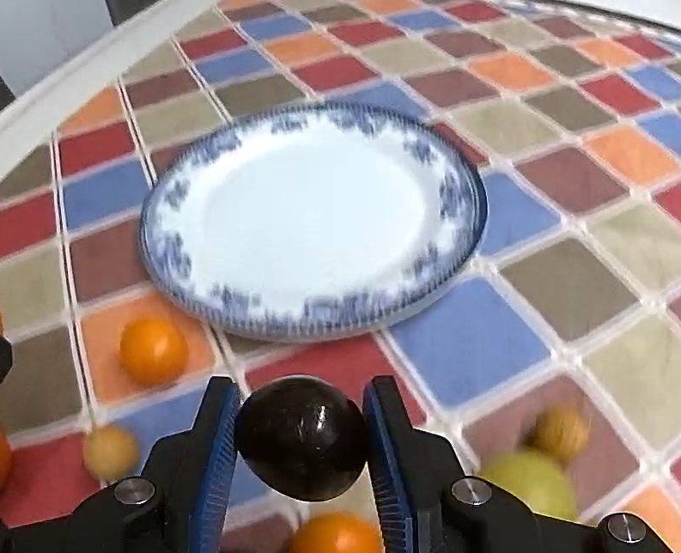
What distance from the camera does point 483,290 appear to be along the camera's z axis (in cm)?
29.0

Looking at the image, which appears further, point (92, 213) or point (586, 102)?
point (586, 102)

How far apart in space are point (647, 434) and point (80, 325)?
0.314 meters

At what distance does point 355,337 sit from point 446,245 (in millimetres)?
77

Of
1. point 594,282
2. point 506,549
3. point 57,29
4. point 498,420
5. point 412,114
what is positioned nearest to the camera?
point 506,549

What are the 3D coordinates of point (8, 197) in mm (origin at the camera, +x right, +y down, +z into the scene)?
(-274, -63, 374)

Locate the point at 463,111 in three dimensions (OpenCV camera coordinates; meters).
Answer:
(0.104, -0.136, 0.418)

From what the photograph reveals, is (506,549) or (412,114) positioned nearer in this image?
(506,549)

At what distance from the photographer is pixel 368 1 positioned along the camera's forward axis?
2.020ft

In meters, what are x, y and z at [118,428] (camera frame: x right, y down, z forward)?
(-0.099, 0.070, 0.218)

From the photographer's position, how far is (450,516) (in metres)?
0.076

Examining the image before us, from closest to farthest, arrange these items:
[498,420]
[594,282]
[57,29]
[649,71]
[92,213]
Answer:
[498,420], [594,282], [92,213], [649,71], [57,29]

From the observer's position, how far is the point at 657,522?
0.631ft

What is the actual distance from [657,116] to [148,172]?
45.1 centimetres

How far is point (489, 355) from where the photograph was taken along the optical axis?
0.261 meters

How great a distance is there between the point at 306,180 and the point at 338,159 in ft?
0.106

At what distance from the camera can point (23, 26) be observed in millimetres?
926

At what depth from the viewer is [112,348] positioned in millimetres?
272

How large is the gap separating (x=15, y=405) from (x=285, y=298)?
0.538ft

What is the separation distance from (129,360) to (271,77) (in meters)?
0.328

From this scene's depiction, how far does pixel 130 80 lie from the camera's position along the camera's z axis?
0.500 m

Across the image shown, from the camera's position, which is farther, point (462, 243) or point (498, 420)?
point (462, 243)

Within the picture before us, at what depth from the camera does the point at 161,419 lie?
243 millimetres
